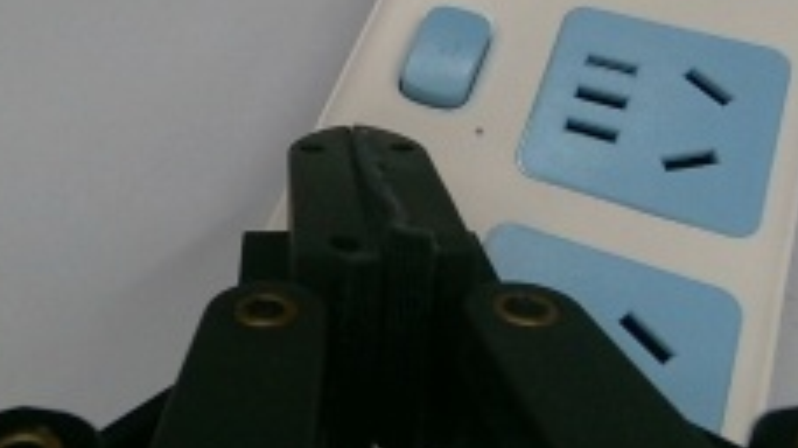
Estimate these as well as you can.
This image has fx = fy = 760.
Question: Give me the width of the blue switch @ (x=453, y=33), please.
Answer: 1.1 cm

